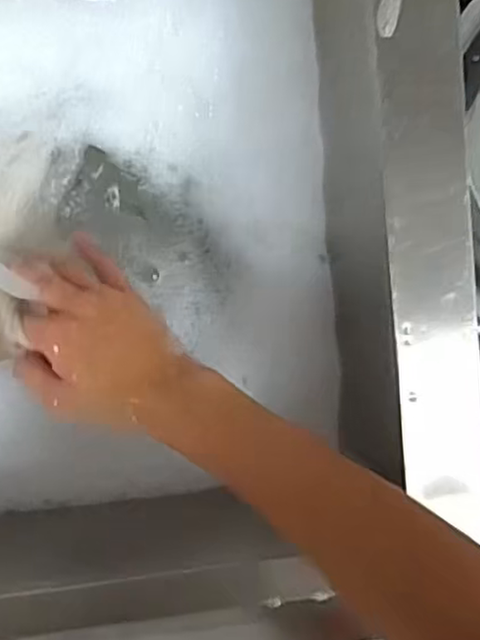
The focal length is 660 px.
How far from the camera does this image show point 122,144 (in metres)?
0.476

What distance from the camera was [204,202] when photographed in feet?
1.658

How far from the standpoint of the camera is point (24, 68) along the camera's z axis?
0.446m

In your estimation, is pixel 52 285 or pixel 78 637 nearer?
pixel 52 285

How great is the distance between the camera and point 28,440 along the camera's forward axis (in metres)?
0.507

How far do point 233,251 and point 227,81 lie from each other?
12.7 centimetres

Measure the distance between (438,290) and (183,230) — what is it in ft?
0.634

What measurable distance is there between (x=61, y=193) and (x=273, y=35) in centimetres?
19.2

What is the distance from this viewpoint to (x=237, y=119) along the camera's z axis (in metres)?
0.474

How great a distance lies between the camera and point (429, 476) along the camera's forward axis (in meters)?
0.434

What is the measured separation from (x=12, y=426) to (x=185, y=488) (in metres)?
0.146

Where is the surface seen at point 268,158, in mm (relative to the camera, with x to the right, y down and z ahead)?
(20, -121, 491)

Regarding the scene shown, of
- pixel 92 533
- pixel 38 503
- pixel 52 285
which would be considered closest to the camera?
pixel 52 285

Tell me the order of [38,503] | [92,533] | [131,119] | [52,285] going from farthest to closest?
[92,533] > [38,503] > [131,119] > [52,285]

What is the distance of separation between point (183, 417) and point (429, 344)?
0.155 meters

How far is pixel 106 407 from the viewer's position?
1.302 feet

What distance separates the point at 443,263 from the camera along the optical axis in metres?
0.412

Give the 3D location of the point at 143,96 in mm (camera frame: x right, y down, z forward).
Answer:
(-70, -161, 460)

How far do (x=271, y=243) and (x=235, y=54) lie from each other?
141 mm

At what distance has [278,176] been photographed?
19.57 inches

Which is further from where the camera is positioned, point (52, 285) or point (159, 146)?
point (159, 146)

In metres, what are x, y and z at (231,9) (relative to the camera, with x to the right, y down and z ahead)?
(-0.007, -0.215, 0.445)

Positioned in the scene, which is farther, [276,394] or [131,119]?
[276,394]
